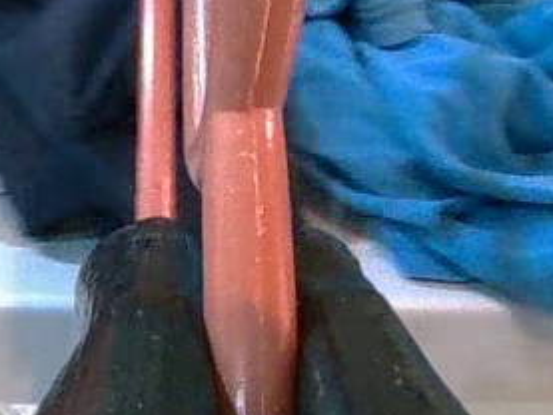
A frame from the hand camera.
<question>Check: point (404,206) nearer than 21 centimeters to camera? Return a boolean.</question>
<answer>false</answer>
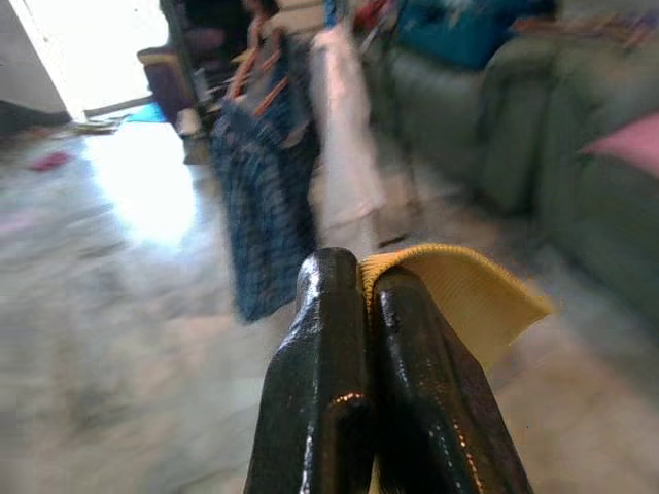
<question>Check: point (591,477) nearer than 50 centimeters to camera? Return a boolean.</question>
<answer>false</answer>
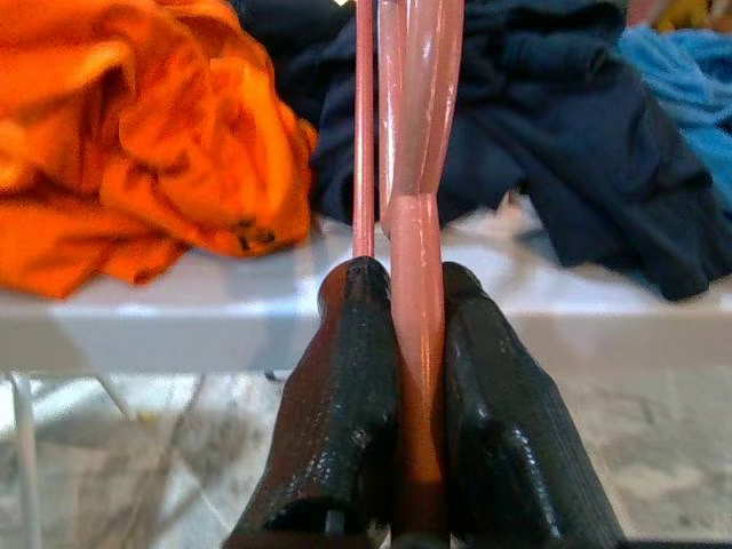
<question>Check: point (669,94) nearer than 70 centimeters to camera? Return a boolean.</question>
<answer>true</answer>
